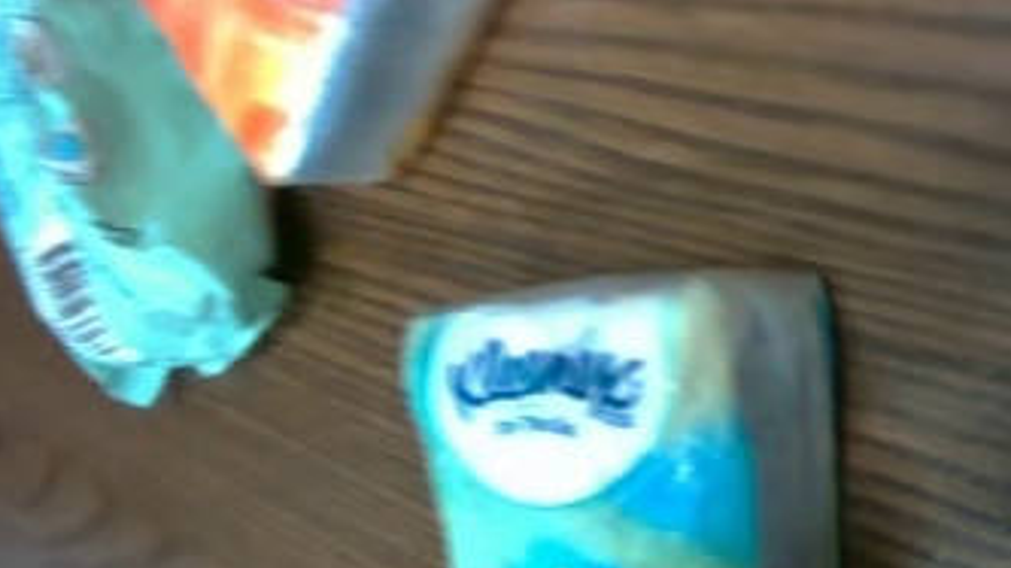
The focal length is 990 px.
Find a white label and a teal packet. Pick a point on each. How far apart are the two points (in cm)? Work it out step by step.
White label: at (551, 381), depth ≈ 11.7 cm
Teal packet: at (617, 396), depth ≈ 11.2 cm
Gap in the image plane ≈ 0.8 cm
Depth gap = 11.7 - 11.2 = 0.5 cm
Total distance = sqrt(gap in the image plane^2 + depth gap^2) = sqrt(0.8^2 + 0.5^2) = 0.9 cm
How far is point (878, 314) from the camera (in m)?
0.12
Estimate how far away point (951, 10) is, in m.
0.11
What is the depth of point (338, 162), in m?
0.15
